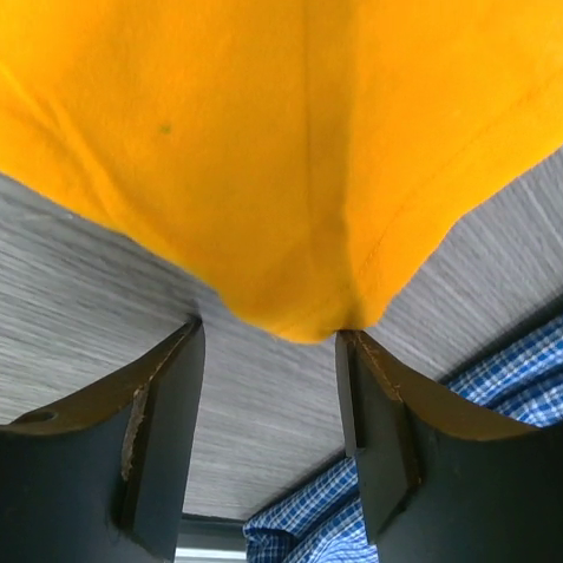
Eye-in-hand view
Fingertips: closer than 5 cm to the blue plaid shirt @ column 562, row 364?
Nope.
